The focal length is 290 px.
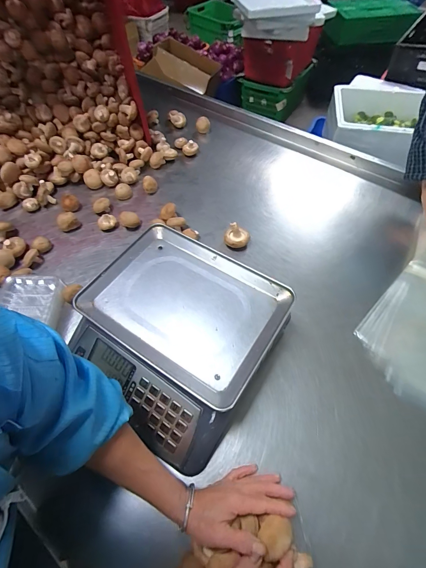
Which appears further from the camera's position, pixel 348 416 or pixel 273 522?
pixel 348 416

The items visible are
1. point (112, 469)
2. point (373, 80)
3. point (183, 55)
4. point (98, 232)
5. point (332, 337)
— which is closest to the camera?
point (112, 469)

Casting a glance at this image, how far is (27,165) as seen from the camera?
0.78 m

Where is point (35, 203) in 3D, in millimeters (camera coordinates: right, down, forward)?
(-478, -218, 775)

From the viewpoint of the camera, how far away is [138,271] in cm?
55.1

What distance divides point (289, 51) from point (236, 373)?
218.2cm

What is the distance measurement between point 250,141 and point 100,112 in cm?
44.9

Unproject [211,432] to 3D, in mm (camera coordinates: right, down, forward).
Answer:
(-2, 252, 493)

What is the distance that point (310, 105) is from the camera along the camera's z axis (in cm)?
237.5

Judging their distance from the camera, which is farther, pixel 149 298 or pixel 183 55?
pixel 183 55

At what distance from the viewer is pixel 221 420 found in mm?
506

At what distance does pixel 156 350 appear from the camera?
0.47 m

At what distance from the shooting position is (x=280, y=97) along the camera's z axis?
81.06 inches

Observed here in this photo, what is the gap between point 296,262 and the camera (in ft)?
2.25

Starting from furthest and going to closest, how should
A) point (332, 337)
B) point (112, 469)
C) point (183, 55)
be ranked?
1. point (183, 55)
2. point (332, 337)
3. point (112, 469)

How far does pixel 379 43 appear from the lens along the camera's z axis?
6.464 ft

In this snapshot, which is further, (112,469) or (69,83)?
(69,83)

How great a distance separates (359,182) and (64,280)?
0.84m

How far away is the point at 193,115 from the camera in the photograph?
100.6 cm

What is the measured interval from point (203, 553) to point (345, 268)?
0.58 meters

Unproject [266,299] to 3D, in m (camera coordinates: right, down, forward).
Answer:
(0.096, 0.027, 0.515)

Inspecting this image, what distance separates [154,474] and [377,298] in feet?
1.76

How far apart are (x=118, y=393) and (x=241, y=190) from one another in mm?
634
